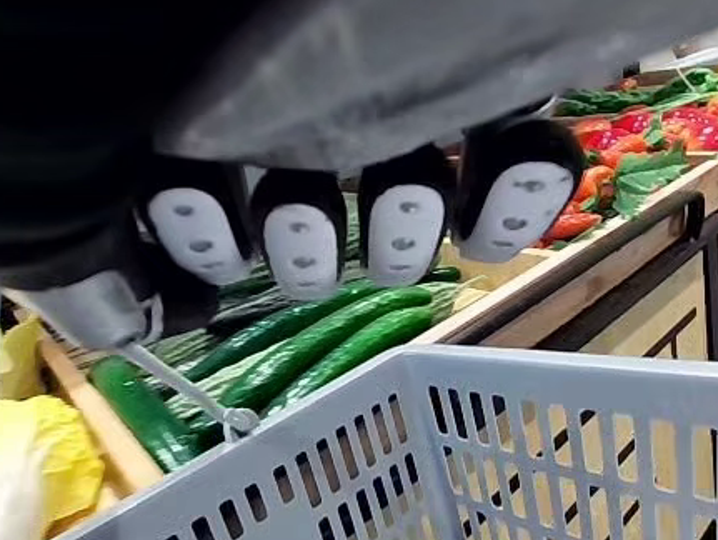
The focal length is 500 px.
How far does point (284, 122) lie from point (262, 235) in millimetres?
20

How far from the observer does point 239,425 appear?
0.721 feet

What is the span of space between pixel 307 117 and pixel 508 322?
18.20 inches

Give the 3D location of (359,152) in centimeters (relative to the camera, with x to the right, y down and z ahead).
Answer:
(0.0, -1.7, 7.4)

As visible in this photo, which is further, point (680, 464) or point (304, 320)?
point (304, 320)

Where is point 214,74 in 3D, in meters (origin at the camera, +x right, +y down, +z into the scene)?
(-0.018, -0.024, 0.063)

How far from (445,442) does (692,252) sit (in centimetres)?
62.4

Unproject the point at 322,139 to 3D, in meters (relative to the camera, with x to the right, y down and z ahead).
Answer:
(-0.005, -0.018, 0.071)

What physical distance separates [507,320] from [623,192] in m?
0.309

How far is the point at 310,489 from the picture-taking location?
23.8 centimetres

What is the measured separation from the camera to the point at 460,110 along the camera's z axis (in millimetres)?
67

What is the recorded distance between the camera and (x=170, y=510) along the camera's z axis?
191mm

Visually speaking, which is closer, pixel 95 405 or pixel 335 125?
pixel 335 125

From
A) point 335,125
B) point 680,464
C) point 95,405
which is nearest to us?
point 335,125

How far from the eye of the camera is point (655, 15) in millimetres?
64

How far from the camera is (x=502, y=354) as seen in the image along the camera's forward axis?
0.245 m

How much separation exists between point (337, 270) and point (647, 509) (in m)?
0.204

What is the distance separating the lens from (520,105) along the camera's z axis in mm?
68

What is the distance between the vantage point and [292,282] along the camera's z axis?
0.091m

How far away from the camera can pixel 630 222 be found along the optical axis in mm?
646

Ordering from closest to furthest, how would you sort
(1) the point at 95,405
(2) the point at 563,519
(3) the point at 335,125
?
1. (3) the point at 335,125
2. (2) the point at 563,519
3. (1) the point at 95,405

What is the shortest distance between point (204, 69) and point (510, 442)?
0.266 meters

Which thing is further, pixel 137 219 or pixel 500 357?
pixel 500 357
